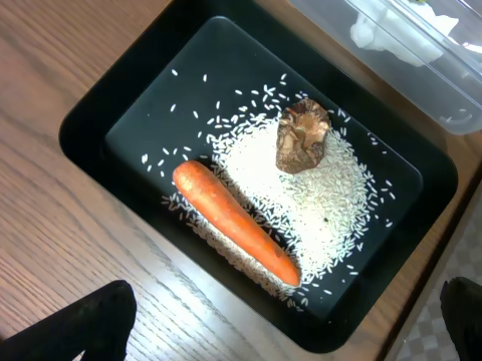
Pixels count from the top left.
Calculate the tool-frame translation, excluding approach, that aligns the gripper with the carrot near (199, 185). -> 69 mm to the left, 41 mm down.
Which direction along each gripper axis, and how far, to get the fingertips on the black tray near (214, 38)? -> 68 mm to the left, 59 mm up, 250 mm forward.
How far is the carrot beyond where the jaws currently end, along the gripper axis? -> 154 mm.
